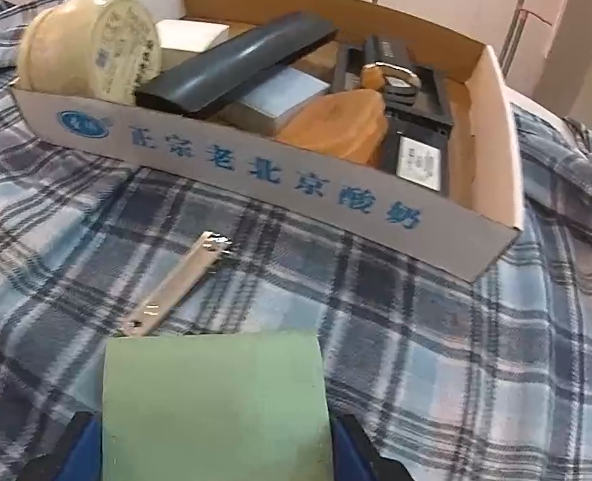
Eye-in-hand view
**Question:** how far away is pixel (491,175) from the camera in this shot
**Answer:** 18.0 centimeters

**Question:** depth of the plaid cloth @ (507,401)
**Answer:** 13.4 centimeters

**Question:** How far back from the green snap pouch @ (212,479) is the labelled black box @ (420,155) along the optical axis?
**Answer:** 8.7 centimeters

**Question:** Report the depth value at the orange-tan case @ (336,125).
**Answer:** 16.7 centimeters

**Question:** Find the distance between the cardboard box @ (278,183) and the camera.
**Answer:** 16.3 centimeters

